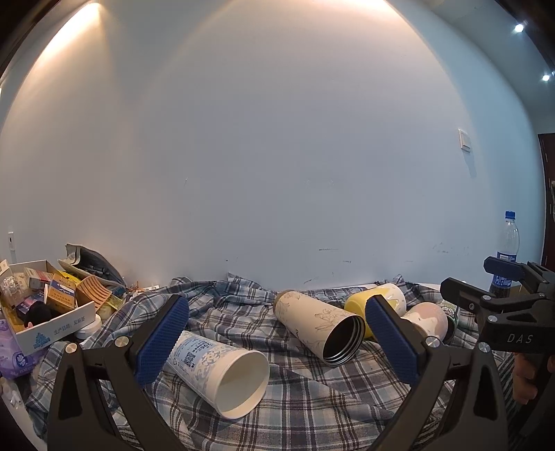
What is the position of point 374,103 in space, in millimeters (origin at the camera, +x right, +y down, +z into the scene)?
(306, -409, 528)

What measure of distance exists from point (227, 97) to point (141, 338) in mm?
581

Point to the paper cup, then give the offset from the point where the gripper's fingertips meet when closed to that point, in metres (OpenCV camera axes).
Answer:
(222, 371), offset (-0.051, 0.095, 0.035)

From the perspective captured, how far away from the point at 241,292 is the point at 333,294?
23.6 cm

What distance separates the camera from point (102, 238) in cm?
47.4

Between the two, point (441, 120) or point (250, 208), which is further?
point (441, 120)

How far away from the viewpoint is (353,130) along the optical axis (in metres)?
0.53

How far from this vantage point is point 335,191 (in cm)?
55.0

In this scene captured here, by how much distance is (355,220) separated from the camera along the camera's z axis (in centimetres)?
56.9

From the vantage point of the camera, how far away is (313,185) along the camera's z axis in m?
0.54

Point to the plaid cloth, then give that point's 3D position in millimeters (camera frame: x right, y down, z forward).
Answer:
[312, 392], at (44, 195, 207)

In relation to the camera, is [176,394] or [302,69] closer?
[176,394]

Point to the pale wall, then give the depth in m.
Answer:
(278, 156), 0.518 m

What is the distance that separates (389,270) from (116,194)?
85.4cm

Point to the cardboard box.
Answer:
(52, 330)

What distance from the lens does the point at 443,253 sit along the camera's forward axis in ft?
2.10

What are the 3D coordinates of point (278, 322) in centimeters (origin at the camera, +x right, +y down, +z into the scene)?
(0.3, 17.7, 40.3)

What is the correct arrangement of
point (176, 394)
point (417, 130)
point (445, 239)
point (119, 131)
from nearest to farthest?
point (176, 394) → point (119, 131) → point (417, 130) → point (445, 239)

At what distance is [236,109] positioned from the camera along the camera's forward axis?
0.48 meters

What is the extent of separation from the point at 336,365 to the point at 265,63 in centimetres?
72.6

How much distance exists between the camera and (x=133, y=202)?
479 mm
